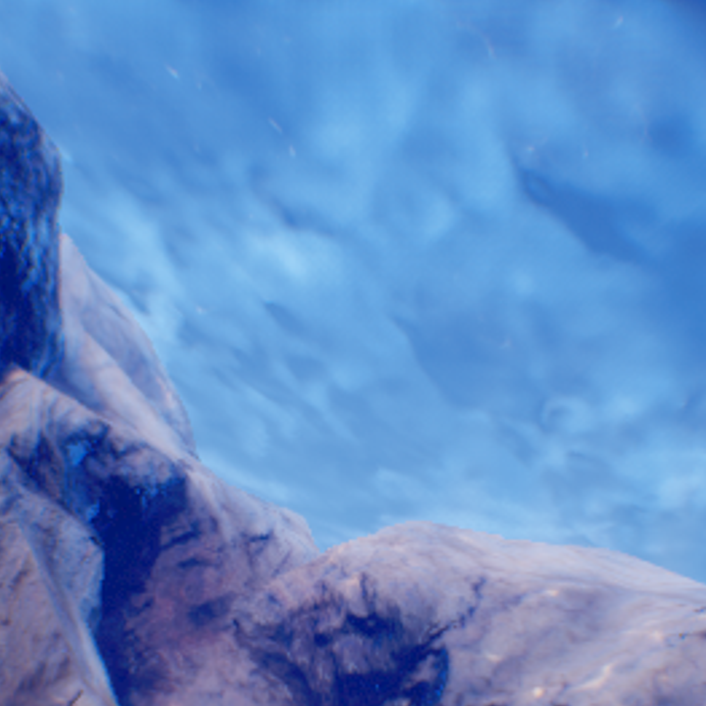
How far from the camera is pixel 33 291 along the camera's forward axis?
5.03 m

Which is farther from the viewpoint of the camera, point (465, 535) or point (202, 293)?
point (202, 293)

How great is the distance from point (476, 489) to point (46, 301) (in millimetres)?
16061

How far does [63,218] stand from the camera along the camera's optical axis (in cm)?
1662

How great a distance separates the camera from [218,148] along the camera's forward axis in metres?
13.8

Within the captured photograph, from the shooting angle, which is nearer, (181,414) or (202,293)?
(181,414)

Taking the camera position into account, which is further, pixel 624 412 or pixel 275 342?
pixel 275 342

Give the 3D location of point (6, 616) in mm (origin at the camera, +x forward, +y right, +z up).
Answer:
(3689, -1567, -1194)

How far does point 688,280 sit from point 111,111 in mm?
8832

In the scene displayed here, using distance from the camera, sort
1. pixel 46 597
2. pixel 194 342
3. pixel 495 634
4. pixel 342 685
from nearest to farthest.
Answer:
pixel 46 597 < pixel 495 634 < pixel 342 685 < pixel 194 342

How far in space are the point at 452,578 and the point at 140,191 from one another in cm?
1137

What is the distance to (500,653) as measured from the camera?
16.1 feet

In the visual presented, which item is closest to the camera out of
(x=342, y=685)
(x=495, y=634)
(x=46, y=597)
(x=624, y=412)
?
(x=46, y=597)

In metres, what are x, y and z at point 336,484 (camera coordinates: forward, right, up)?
(22.47, -0.43, -3.60)

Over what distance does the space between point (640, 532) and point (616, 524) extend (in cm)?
57

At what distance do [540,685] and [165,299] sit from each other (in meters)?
14.3

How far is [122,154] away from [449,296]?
18.8 ft

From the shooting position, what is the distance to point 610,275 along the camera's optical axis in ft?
43.1

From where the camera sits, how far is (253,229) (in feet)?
49.3

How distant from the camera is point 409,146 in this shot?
1249cm

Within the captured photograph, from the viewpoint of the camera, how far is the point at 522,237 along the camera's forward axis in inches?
517

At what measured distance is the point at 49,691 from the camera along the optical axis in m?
3.52

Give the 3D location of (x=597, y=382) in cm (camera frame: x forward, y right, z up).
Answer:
(1529, 425, -65)
